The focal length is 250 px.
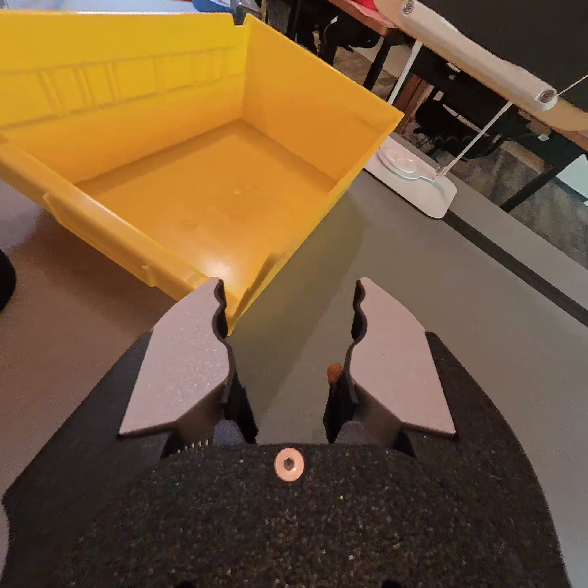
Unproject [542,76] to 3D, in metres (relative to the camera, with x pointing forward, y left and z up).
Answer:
(0.276, -0.278, 0.243)

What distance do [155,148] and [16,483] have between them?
0.929ft

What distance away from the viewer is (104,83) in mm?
193

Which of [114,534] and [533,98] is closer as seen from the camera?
[114,534]

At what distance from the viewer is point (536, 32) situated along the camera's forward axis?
0.264 meters

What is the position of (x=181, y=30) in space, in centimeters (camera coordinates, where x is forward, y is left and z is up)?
(22.3, 10.2, 23.9)

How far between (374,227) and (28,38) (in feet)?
1.074

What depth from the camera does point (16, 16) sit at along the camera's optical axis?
140mm

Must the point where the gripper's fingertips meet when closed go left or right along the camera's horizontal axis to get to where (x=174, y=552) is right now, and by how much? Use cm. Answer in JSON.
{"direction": "left", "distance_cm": 1.7}

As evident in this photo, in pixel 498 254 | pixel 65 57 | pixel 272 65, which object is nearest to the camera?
pixel 65 57

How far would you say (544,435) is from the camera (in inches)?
9.34

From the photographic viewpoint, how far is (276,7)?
75.63 inches

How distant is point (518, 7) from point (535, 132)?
1368 millimetres

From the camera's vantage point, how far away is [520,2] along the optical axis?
261 millimetres

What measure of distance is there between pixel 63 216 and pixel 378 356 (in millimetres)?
201

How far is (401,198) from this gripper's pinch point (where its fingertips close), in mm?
329

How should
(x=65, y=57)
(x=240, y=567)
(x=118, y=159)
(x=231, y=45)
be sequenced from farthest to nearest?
(x=231, y=45) → (x=118, y=159) → (x=65, y=57) → (x=240, y=567)

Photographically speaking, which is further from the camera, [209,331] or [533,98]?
[533,98]

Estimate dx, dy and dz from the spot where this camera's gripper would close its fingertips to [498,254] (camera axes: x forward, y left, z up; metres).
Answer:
(0.249, -0.329, 0.055)

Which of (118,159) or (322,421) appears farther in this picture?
(118,159)

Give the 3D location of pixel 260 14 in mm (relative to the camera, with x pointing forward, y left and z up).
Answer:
(458, 62, 519)

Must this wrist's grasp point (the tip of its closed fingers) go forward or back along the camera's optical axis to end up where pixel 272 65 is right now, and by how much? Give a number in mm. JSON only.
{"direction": "forward", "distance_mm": 152}

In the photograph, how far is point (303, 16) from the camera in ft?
4.711

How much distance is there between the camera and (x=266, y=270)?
0.118m

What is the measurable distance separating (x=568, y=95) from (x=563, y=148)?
4.462 feet

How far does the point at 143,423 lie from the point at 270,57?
0.389 metres

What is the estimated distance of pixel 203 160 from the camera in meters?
0.285
